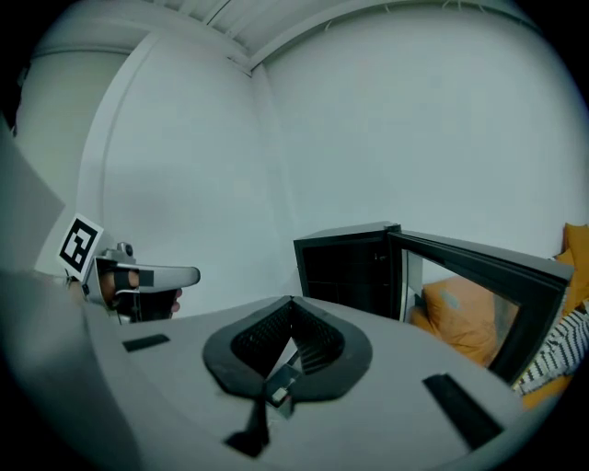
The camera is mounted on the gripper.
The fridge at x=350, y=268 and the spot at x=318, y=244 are 14.8 centimeters apart.
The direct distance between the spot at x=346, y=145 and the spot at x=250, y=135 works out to 68.6 centimeters.
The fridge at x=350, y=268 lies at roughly 48.8 centimeters from the camera.
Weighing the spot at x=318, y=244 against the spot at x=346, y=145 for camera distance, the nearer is the spot at x=318, y=244.
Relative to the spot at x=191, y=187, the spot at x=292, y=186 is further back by 35.6 centimeters.
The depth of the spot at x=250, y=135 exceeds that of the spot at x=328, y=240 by 40.4 centimeters.
